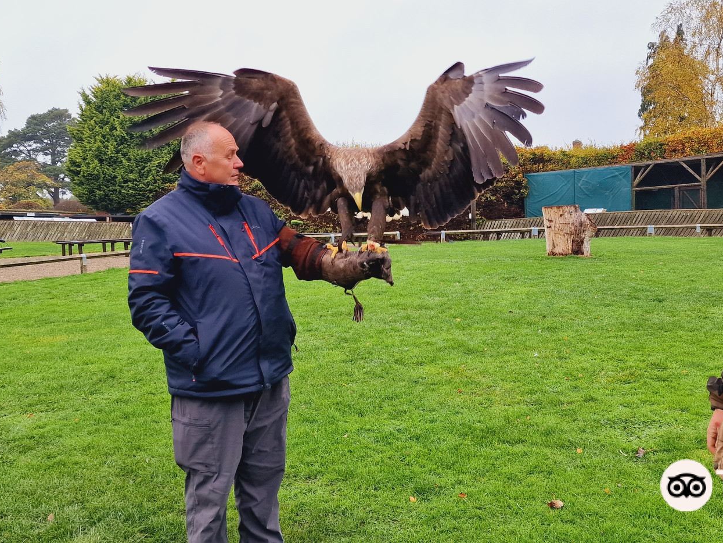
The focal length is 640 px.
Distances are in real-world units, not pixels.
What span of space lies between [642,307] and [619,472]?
4.60 meters

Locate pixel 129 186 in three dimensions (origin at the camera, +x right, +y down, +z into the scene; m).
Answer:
(-10.24, -3.75, 28.54)

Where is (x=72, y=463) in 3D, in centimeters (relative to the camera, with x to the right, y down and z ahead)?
(-177, 117, 397)

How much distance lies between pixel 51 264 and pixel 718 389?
54.0 ft

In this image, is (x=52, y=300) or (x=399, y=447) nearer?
(x=399, y=447)

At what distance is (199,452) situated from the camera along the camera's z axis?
2222 millimetres

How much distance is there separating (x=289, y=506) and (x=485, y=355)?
3162 mm

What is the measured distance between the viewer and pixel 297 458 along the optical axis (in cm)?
397

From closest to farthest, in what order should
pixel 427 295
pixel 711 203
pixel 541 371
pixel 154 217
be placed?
1. pixel 154 217
2. pixel 541 371
3. pixel 427 295
4. pixel 711 203

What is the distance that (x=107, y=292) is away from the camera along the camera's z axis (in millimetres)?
10705

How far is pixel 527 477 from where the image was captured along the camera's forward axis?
3.60 metres

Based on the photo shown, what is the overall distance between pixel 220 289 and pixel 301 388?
129 inches

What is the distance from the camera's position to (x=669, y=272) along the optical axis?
403 inches

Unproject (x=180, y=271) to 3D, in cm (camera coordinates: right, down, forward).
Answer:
(-62, 0, 221)

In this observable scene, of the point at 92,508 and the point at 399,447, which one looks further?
the point at 399,447

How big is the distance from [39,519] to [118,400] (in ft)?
6.38

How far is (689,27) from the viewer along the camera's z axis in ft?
96.4

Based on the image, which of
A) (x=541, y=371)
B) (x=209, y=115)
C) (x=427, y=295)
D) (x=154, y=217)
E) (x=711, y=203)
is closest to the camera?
(x=154, y=217)

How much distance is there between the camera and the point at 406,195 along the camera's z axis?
11.6ft

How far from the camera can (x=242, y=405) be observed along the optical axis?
7.43ft

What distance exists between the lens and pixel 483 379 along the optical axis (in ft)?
17.6

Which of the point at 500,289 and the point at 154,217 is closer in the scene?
the point at 154,217

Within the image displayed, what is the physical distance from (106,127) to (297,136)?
25.4m
